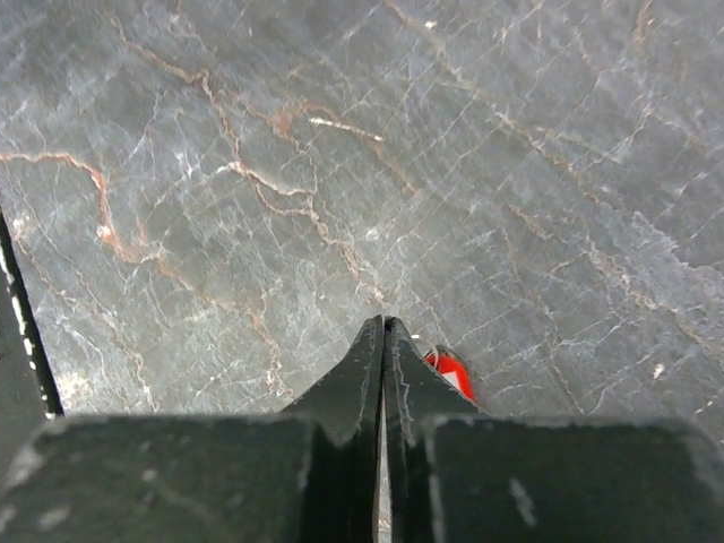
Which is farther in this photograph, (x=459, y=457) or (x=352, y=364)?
(x=352, y=364)

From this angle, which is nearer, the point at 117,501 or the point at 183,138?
the point at 117,501

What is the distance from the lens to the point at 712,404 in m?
0.168

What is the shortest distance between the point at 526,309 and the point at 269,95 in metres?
0.143

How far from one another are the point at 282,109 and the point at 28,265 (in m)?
0.133

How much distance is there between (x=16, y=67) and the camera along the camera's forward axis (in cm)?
24.4

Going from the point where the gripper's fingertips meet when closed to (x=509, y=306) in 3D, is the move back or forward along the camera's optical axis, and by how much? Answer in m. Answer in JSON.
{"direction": "forward", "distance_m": 0.037}

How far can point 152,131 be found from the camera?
225mm

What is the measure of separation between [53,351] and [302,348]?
0.110 m

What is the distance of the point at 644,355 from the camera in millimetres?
175

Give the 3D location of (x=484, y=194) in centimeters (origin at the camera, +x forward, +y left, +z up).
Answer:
(19.5, -5.0, 3.1)

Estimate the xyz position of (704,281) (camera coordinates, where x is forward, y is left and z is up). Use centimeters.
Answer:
(17.5, -12.8, -0.4)

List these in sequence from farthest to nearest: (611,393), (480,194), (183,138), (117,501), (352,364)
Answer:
(183,138), (480,194), (611,393), (352,364), (117,501)

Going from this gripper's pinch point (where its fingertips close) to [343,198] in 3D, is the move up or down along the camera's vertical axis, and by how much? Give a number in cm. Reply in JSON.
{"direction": "up", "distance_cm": 4.8}

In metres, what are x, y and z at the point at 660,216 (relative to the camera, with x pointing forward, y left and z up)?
(0.181, -0.115, 0.021)

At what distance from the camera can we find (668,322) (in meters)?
0.175

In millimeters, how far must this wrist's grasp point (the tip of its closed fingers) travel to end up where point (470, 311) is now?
53

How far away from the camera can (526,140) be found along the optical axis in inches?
7.68

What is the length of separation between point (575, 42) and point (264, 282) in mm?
163

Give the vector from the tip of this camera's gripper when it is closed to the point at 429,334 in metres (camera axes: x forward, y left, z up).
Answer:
(0.040, -0.020, -0.007)

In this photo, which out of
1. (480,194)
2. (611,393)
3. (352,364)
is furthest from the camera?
(480,194)

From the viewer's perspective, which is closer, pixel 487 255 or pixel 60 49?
pixel 487 255

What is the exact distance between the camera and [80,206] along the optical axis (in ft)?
0.739

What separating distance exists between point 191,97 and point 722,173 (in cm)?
22.4

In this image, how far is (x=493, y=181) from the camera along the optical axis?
0.639ft

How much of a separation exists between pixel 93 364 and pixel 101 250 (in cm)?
4.9

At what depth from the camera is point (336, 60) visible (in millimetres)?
216
